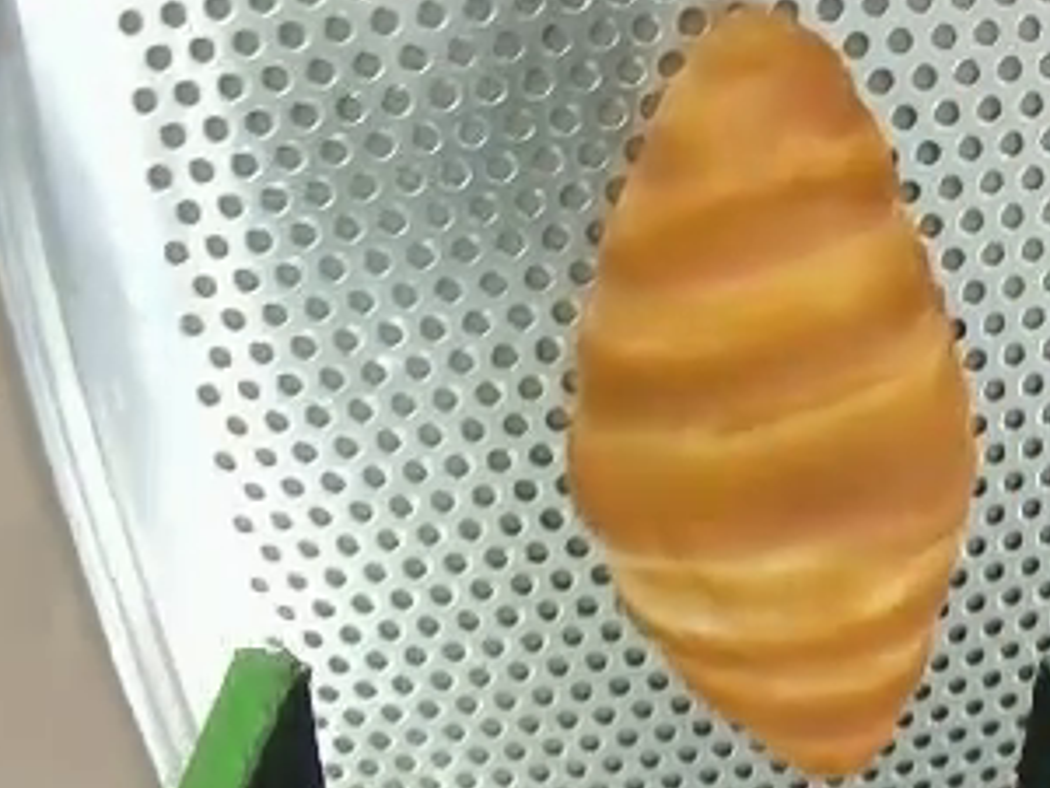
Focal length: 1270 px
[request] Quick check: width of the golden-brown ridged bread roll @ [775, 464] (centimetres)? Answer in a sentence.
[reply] Edge to edge, the golden-brown ridged bread roll @ [775, 464] spans 6.6 centimeters.
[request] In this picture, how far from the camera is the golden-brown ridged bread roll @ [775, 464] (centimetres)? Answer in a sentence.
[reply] Seen from the camera, the golden-brown ridged bread roll @ [775, 464] lies at a depth of 19.4 centimeters.
